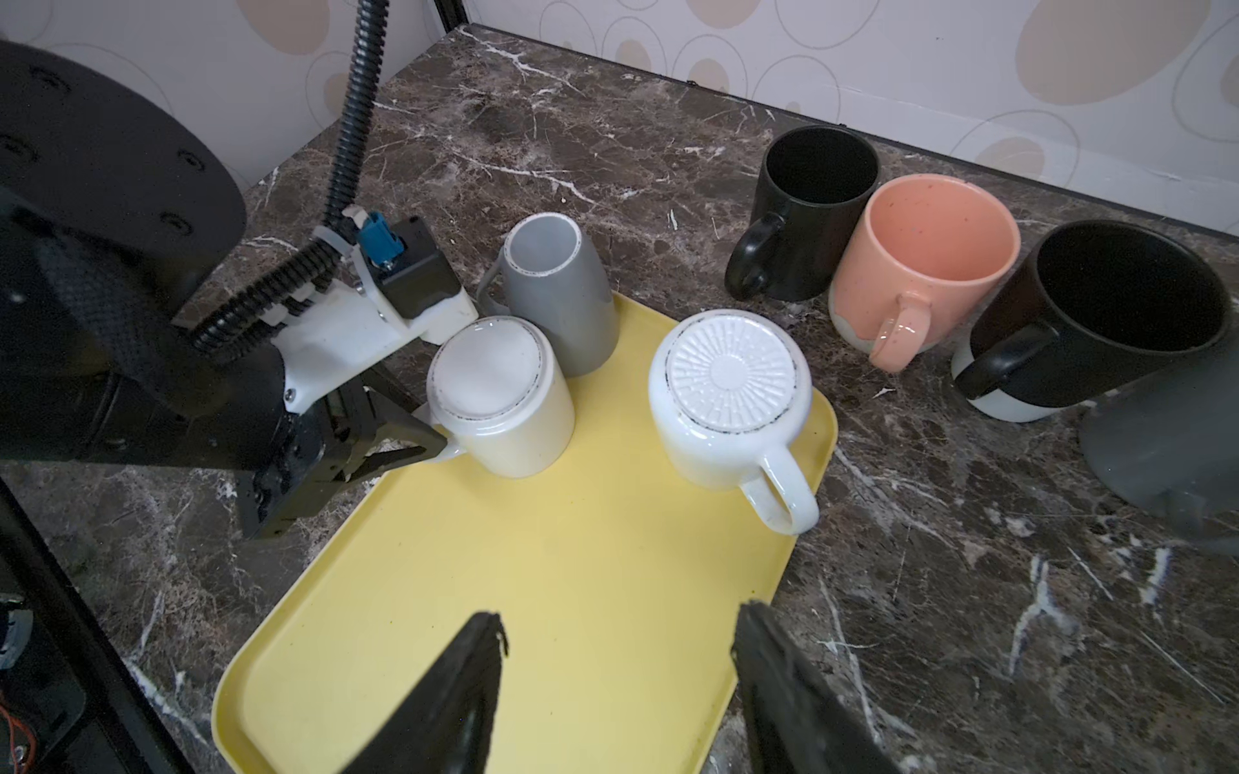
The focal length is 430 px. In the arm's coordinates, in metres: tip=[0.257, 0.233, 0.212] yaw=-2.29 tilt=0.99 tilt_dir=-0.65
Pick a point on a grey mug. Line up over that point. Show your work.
Grey mug: pixel (563, 295)
Where the gripper would land: (649, 641)
Gap right in the image ≈ -0.044 m
Gap up in the image ≈ 0.184 m
Image right, in the arm's axes = (cos(yaw), sin(yaw)) = (cos(-2.29), sin(-2.29)) = (-0.659, -0.752)
Image up, in the arm's axes = (-sin(yaw), cos(yaw)) = (0.752, -0.659)
Move = gap right × image right + gap up × image up = -0.044 × (-0.659, -0.752) + 0.184 × (0.752, -0.659) = (0.167, -0.088) m
Target = tip + move = (0.257, 0.233) + (0.167, -0.088) = (0.424, 0.145) m
Length of the move = √(0.167² + (-0.088)²) = 0.189 m
Lined up already (within 0.02 m)? 0.189 ≥ 0.02, so no
